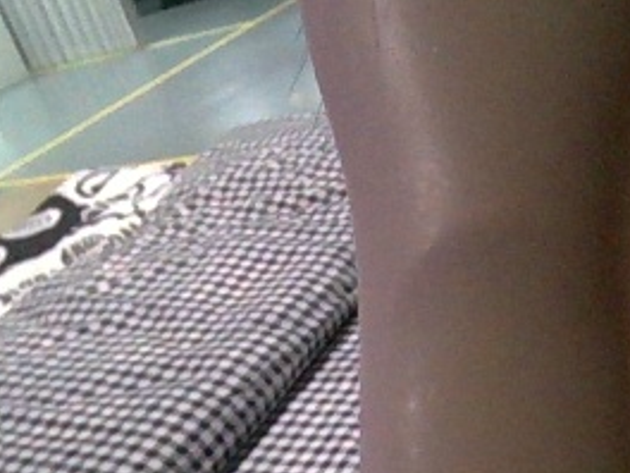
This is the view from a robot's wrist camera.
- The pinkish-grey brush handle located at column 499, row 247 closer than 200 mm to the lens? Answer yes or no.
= yes
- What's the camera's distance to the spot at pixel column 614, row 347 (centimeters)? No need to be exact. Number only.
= 7
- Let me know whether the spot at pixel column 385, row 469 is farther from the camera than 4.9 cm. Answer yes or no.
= yes
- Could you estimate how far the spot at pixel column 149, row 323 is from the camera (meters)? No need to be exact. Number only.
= 1.21
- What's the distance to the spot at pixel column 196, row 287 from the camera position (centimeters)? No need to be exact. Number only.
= 127
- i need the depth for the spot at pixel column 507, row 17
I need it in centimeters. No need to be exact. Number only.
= 8
